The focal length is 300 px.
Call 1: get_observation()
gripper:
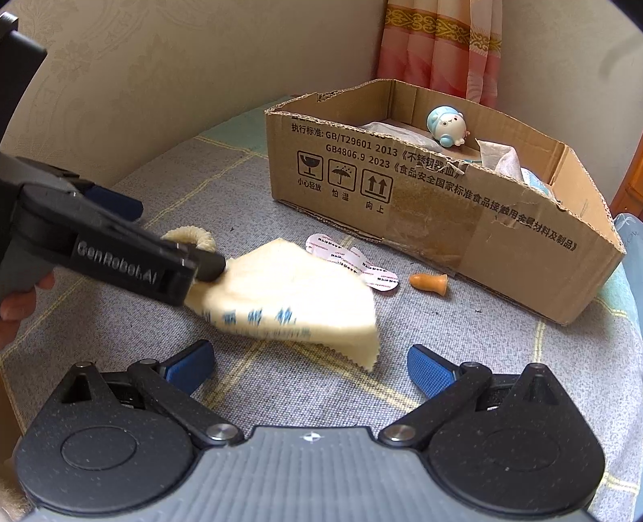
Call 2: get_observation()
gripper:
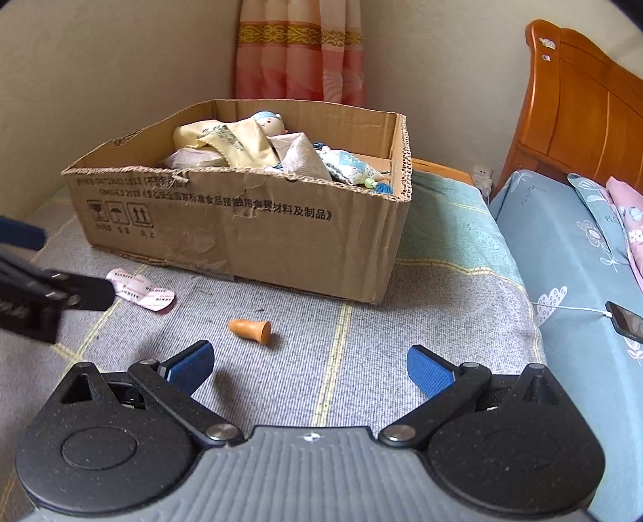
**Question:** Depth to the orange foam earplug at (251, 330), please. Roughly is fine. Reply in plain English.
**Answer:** In this image, the depth of the orange foam earplug at (251, 330) is roughly 6 in.

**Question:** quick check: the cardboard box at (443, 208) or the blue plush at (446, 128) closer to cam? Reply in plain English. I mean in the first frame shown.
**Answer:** Looking at the cardboard box at (443, 208) and the blue plush at (446, 128), what sits nearer the lens is the cardboard box.

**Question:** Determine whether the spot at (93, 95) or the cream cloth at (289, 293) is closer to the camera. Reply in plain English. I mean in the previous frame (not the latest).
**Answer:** Of the cream cloth at (289, 293) and the spot at (93, 95), the one nearer the lens is the cream cloth at (289, 293).

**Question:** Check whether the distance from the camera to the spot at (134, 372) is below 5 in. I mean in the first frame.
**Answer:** Yep.

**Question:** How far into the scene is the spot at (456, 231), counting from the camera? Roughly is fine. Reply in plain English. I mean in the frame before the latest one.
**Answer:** Relative to the camera, the spot at (456, 231) sits at a depth of 7 in.

